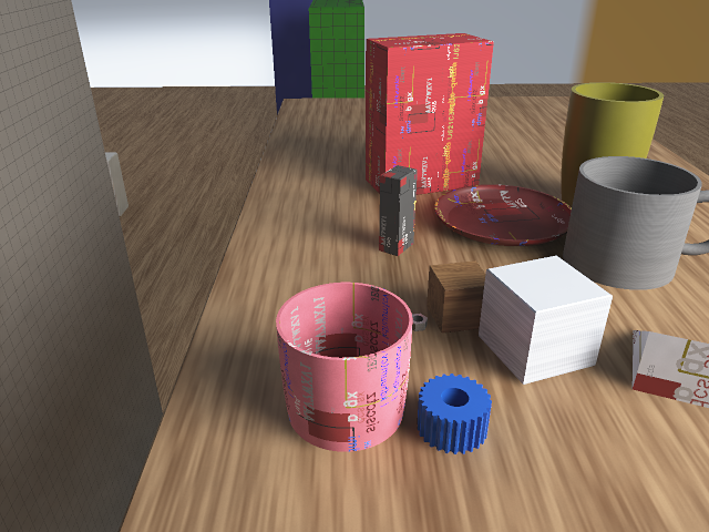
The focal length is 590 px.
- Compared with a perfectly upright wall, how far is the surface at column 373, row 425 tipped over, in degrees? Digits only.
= 4
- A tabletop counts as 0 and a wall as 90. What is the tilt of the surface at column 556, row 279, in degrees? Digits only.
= 0
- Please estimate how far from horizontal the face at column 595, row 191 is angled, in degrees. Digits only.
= 89
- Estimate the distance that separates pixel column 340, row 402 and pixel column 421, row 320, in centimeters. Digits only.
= 14
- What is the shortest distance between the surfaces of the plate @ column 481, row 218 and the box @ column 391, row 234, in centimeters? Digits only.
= 4
